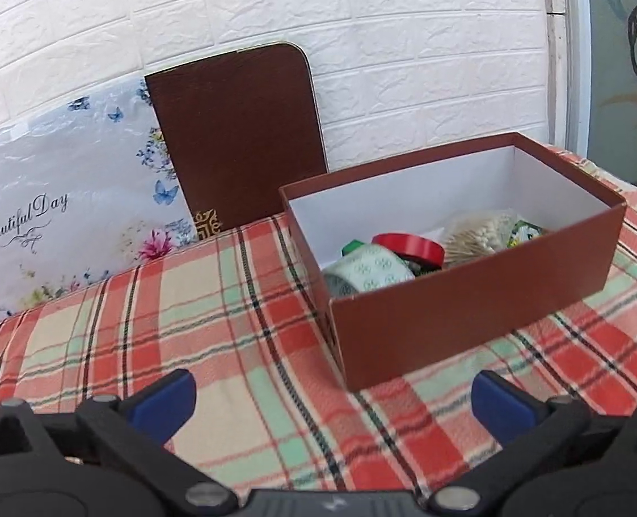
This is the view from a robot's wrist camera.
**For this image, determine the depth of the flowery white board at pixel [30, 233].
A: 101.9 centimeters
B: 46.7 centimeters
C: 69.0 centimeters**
B

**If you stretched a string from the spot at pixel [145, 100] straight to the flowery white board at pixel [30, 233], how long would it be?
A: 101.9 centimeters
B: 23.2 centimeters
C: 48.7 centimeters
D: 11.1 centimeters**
B

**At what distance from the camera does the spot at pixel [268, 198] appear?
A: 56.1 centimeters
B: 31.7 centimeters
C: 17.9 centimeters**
A

